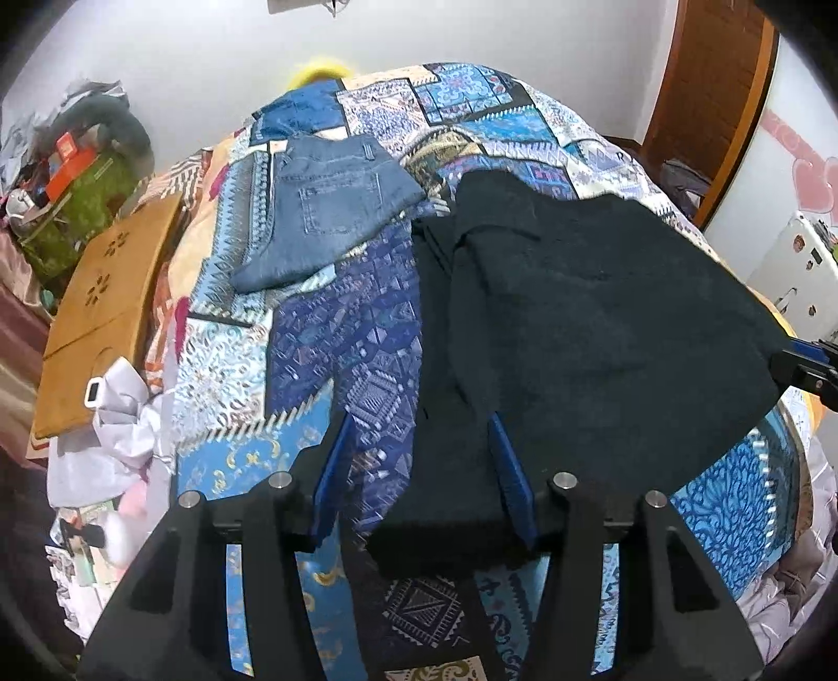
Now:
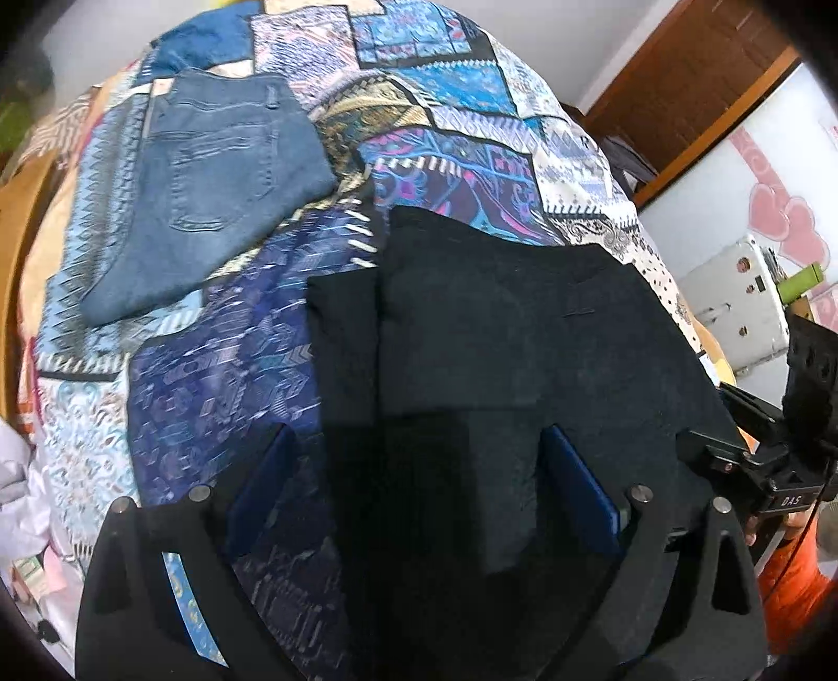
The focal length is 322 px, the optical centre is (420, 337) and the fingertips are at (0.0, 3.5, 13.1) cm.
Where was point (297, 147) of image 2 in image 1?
[394, 180]
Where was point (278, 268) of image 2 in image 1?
[392, 241]
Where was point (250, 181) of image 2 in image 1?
[363, 203]
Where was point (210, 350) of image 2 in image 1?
[341, 291]
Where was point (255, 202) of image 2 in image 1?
[370, 214]
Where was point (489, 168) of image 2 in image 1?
[530, 177]
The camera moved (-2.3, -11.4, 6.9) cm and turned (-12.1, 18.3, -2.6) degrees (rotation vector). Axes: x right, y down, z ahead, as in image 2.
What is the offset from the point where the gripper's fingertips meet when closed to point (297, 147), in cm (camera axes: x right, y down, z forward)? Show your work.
Same point in image 1: (394, 180)
Lens distortion: too large to triangulate
Depth ≈ 24.8 cm
Right of the camera ≈ -11.5 cm
Down from the camera ≈ -17.8 cm
From the fingertips = (right, down, depth) - fingertips = (-11.5, -17.8, 24.8) - (0.0, 3.5, 13.1) = (-11.5, -21.3, 11.7) cm
Between the fingers? no
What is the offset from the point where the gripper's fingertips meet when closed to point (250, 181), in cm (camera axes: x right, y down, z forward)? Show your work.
Same point in image 1: (363, 203)
Lens distortion: too large to triangulate
Depth ≈ 23.4 cm
Right of the camera ≈ -15.2 cm
Down from the camera ≈ -13.9 cm
From the fingertips = (right, down, depth) - fingertips = (-15.2, -13.9, 23.4) - (0.0, 3.5, 13.1) = (-15.2, -17.4, 10.3) cm
Between the fingers? no
